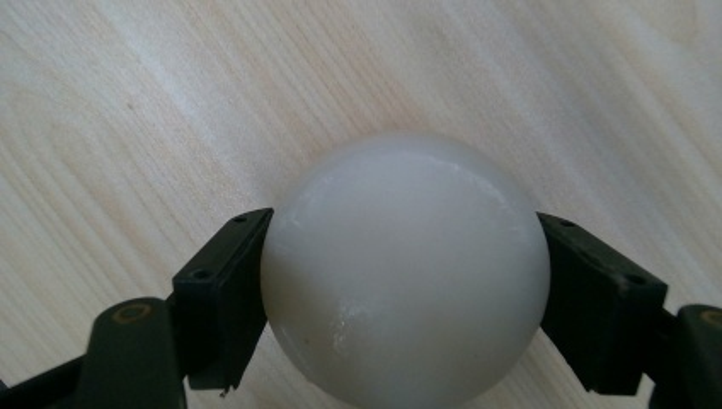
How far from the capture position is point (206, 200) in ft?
0.38

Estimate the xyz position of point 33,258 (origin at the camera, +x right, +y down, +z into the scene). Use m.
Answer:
(-0.105, 0.017, 0.118)

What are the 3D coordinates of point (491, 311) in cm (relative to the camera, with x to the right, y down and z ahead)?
(2.7, 2.2, 7.6)

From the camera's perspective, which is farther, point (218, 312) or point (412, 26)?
point (412, 26)

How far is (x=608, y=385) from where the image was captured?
0.07 metres

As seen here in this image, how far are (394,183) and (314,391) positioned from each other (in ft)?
0.28

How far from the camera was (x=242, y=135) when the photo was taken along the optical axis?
111 millimetres

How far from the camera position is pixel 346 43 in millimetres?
107

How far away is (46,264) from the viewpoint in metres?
0.12

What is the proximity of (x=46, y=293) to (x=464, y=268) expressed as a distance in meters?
0.13

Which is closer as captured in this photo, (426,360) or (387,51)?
(426,360)

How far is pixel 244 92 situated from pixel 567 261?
96mm

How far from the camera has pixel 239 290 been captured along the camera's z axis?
0.07 m

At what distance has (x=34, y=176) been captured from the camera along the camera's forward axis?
11.4 centimetres

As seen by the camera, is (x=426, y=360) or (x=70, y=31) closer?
(x=426, y=360)

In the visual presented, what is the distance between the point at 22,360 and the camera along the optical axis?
4.82 inches

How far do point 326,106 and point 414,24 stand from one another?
34 millimetres

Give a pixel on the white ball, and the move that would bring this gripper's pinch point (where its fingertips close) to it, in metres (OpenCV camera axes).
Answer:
[404, 263], offset (0.000, 0.005, -0.038)
